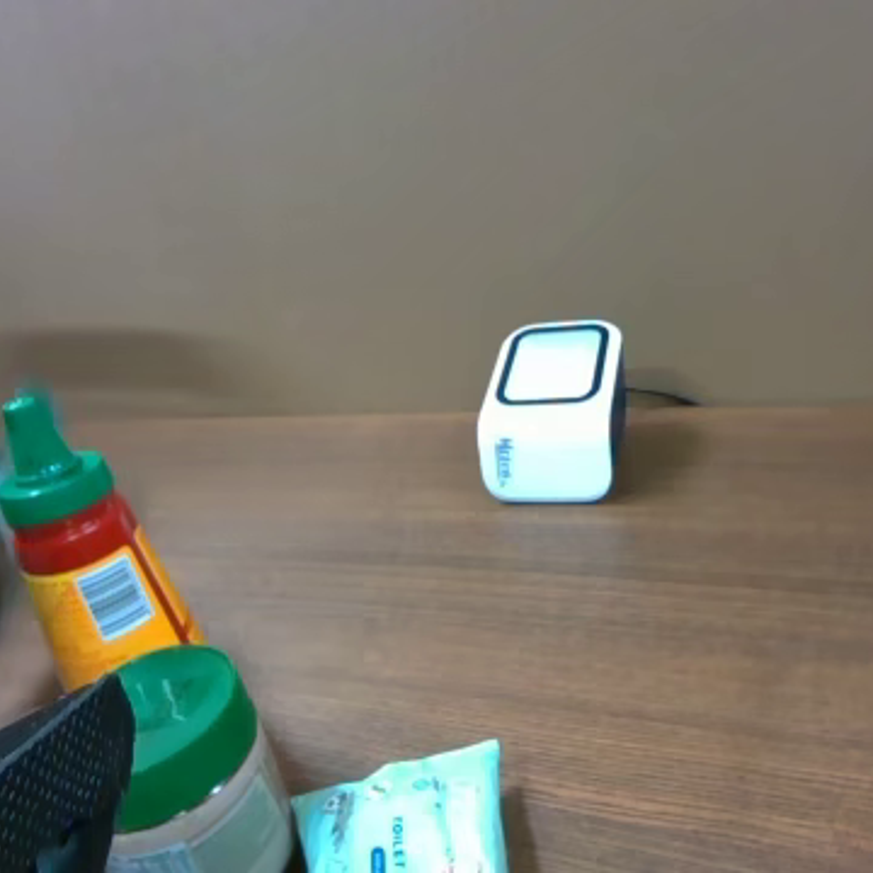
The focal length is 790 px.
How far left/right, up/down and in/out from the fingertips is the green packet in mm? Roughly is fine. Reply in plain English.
My fingers reach the green packet once I move 35 mm to the left, 164 mm down and 120 mm forward.
